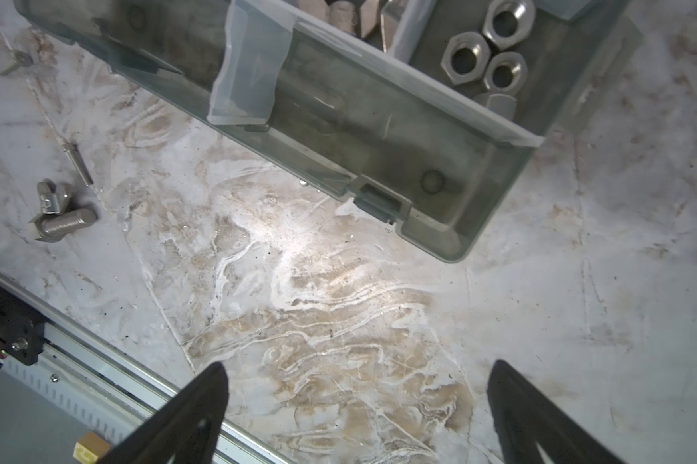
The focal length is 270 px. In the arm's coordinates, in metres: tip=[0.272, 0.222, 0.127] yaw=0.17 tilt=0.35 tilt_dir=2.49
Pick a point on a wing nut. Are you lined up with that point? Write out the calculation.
Wing nut: at (51, 197)
Spot straight below the gripper: (392, 262)
Gap right in the picture ≈ -0.298 m
Gap up in the picture ≈ 0.041 m
Picture right, in the arm's axes = (cos(yaw), sin(yaw)) = (cos(0.17), sin(0.17)) = (0.986, 0.169)
Picture up, in the arm's axes = (-sin(yaw), cos(yaw)) = (-0.169, 0.986)
Move = gap right · picture right + gap up · picture up = -0.298 · (0.986, 0.169) + 0.041 · (-0.169, 0.986) = (-0.301, -0.010) m
Goal = tip + move = (0.272, 0.222) + (-0.301, -0.010) = (-0.029, 0.212) m
Distance to move = √((-0.301)² + (-0.010)²) = 0.301 m
Lined up (within 0.02 m)? 0.301 ≥ 0.02, so no
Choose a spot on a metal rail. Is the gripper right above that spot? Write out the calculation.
Metal rail: at (105, 379)
Spot straight below the gripper: (392, 262)
Gap right in the picture ≈ -0.322 m
Gap up in the picture ≈ -0.157 m
Picture right, in the arm's axes = (cos(yaw), sin(yaw)) = (cos(0.17), sin(0.17)) = (0.986, 0.169)
Picture up, in the arm's axes = (-sin(yaw), cos(yaw)) = (-0.169, 0.986)
Move = gap right · picture right + gap up · picture up = -0.322 · (0.986, 0.169) + (-0.157) · (-0.169, 0.986) = (-0.291, -0.209) m
Goal = tip + move = (0.272, 0.222) + (-0.291, -0.209) = (-0.019, 0.013) m
Distance to move = √((-0.291)² + (-0.209)²) = 0.358 m
Lined up (within 0.02 m)? 0.358 ≥ 0.02, so no
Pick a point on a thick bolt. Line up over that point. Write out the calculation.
Thick bolt: at (62, 226)
Spot straight below the gripper: (392, 262)
Gap right in the picture ≈ -0.293 m
Gap up in the picture ≈ 0.017 m
Picture right, in the arm's axes = (cos(yaw), sin(yaw)) = (cos(0.17), sin(0.17)) = (0.986, 0.169)
Picture up, in the arm's axes = (-sin(yaw), cos(yaw)) = (-0.169, 0.986)
Move = gap right · picture right + gap up · picture up = -0.293 · (0.986, 0.169) + 0.017 · (-0.169, 0.986) = (-0.292, -0.033) m
Goal = tip + move = (0.272, 0.222) + (-0.292, -0.033) = (-0.020, 0.189) m
Distance to move = √((-0.292)² + (-0.033)²) = 0.294 m
Already lined up (within 0.02 m)? 0.294 ≥ 0.02, so no
